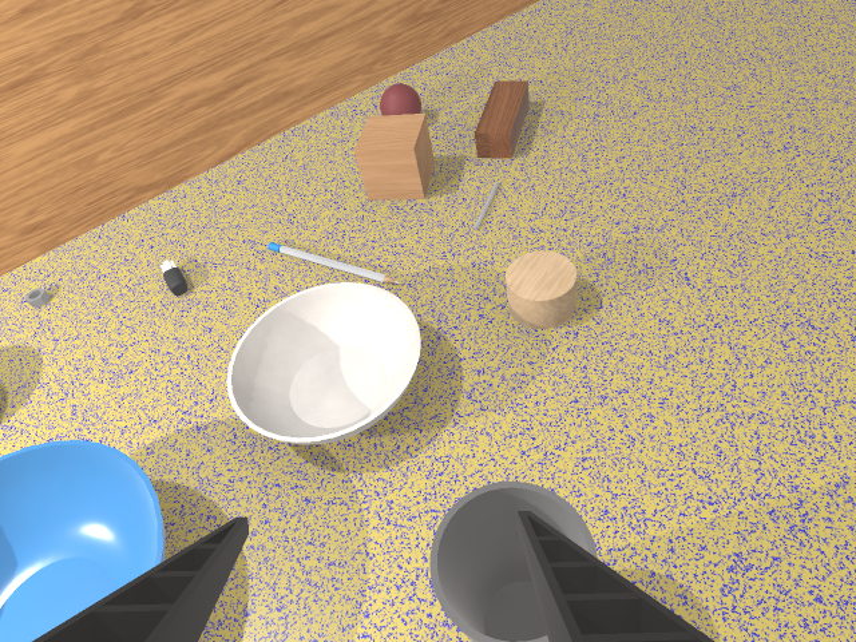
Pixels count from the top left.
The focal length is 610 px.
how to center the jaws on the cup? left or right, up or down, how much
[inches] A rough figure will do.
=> 2 to the right, 4 down
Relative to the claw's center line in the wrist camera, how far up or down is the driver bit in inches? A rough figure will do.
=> 3 up
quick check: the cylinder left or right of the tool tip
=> right
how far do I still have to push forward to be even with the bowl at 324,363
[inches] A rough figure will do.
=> 12
